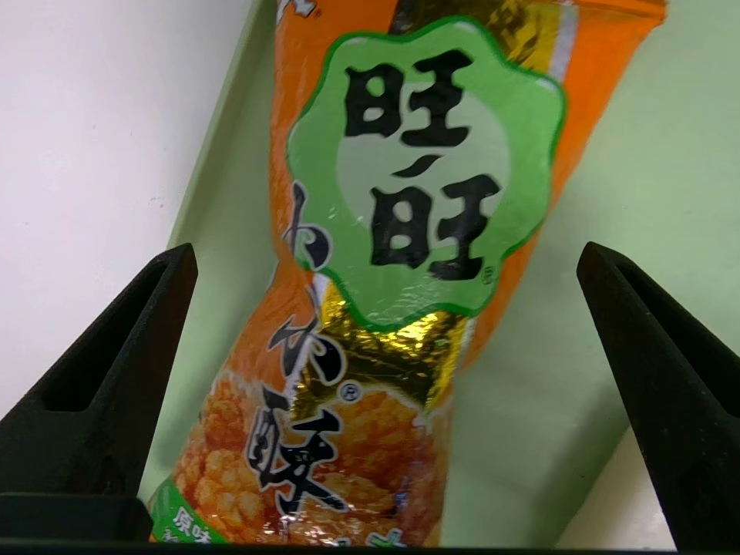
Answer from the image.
[request] Hey, can you tell me if the green label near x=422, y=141 is wider than 4 in?
[1] No
[2] Yes
[reply] 1
[request] Compared with the green label, is the pale green plastic tray near x=699, y=190 further right or left in the photo?
[1] right
[2] left
[reply] 1
[request] How must the orange Want Want snack bag near x=442, y=93 translate in the camera frame (left/right, up/down, forward/back) to arrive where the green label near x=422, y=141 is?
[reply] left by 0.2 in, down by 0.5 in and back by 0.0 in
[request] To get to the pale green plastic tray near x=699, y=190, does the orange Want Want snack bag near x=442, y=93 need to travel up or down in the frame?
[1] up
[2] down
[reply] 2
